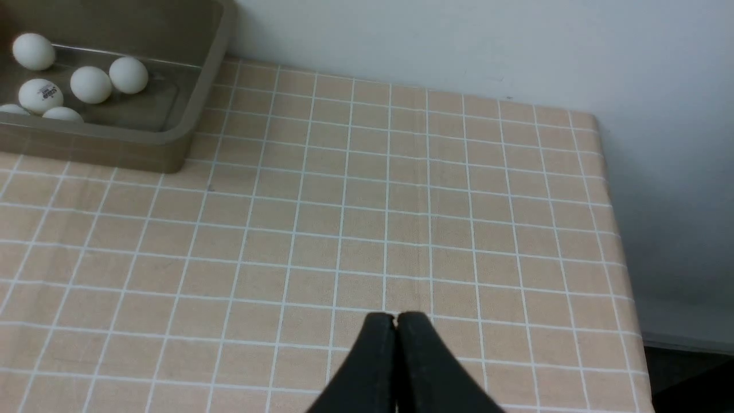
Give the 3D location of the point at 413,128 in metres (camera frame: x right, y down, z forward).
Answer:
(0.043, -0.107, 0.640)

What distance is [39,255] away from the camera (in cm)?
48.5

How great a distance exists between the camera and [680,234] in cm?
93.1

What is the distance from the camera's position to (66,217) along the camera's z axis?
510mm

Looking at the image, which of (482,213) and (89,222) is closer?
(89,222)

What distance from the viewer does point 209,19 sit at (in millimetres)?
598

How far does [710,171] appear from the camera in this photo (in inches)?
30.92

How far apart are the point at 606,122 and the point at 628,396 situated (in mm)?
382

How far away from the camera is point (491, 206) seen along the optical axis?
592 millimetres

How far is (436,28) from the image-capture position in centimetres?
61.4

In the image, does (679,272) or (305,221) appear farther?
(679,272)

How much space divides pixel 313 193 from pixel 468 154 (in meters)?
0.196

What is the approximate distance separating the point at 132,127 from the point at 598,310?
1.765 ft

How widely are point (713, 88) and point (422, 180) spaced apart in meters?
0.394

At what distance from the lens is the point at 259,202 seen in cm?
55.1

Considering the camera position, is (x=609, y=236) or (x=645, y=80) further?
(x=645, y=80)

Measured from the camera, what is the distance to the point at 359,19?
611 mm

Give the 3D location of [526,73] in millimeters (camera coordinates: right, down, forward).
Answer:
(187, -179, 659)

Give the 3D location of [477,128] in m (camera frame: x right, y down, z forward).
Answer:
(0.126, -0.111, 0.658)

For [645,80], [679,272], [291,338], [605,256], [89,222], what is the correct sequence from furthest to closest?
[679,272] → [645,80] → [605,256] → [89,222] → [291,338]

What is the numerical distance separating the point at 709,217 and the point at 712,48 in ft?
1.227

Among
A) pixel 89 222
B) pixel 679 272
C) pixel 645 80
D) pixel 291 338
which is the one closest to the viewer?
pixel 291 338

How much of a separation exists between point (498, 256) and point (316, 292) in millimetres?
198
